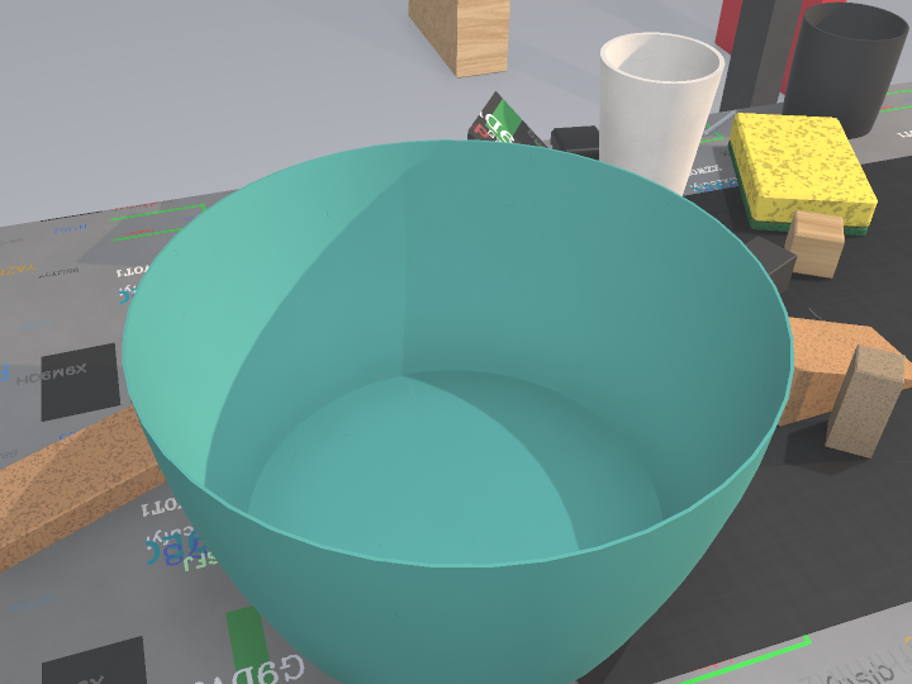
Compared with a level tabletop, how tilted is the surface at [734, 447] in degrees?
78
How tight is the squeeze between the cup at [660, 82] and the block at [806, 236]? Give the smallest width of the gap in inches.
2.6
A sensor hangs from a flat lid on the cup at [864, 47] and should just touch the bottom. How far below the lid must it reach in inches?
2.9
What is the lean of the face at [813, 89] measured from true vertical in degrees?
2
